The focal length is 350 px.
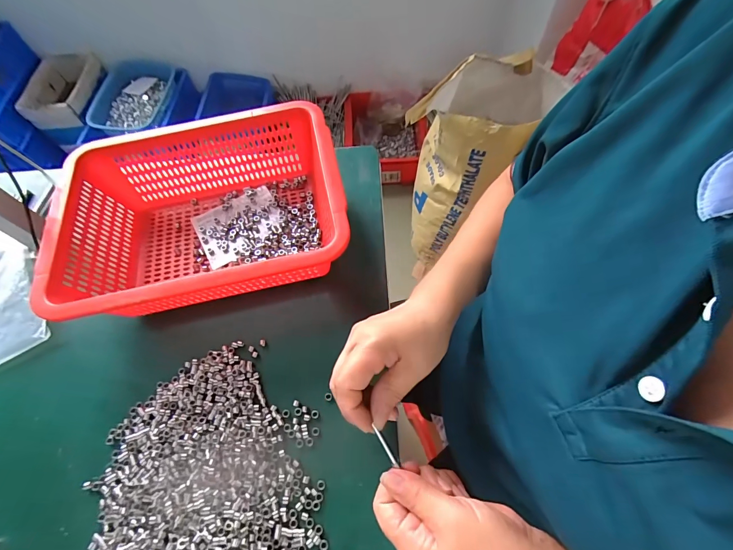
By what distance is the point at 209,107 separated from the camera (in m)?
1.480

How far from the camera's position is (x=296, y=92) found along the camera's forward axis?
1.630 m

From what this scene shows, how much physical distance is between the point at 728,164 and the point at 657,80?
0.091 metres

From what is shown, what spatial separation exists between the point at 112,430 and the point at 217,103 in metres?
1.473

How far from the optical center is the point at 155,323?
40.1 centimetres

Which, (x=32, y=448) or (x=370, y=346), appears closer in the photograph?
(x=370, y=346)

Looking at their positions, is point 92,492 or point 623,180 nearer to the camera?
point 623,180

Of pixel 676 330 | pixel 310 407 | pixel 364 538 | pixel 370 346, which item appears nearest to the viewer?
pixel 676 330

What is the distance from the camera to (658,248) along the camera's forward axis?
16.6 centimetres

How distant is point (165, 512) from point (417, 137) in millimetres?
1575

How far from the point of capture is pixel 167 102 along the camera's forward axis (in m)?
1.448

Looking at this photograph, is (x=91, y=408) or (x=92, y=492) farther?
(x=91, y=408)

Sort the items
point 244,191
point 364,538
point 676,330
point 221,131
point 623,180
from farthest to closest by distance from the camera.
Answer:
point 244,191 > point 221,131 > point 364,538 > point 623,180 > point 676,330

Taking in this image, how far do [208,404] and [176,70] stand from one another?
1.656 meters

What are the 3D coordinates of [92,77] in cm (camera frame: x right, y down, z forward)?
(-116.7, -84.0, 149.6)

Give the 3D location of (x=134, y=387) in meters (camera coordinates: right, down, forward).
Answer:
(-0.250, 0.121, 0.378)

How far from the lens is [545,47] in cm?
97.1

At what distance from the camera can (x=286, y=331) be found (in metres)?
0.396

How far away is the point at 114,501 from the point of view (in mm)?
329

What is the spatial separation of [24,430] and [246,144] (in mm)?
400

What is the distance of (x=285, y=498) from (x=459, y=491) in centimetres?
15.7

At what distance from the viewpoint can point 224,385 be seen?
0.372 m

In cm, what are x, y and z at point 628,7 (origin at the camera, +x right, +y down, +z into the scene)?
(61.9, -63.2, 83.2)
